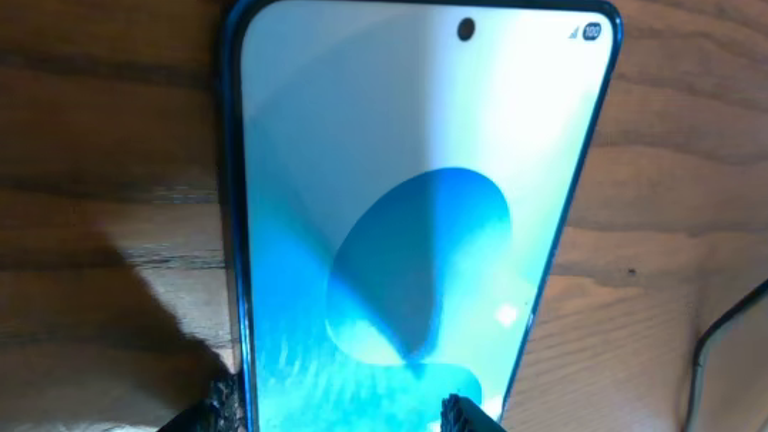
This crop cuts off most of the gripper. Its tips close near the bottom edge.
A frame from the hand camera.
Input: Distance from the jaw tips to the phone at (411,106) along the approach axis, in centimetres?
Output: 0.7 centimetres
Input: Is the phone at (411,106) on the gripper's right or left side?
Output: right
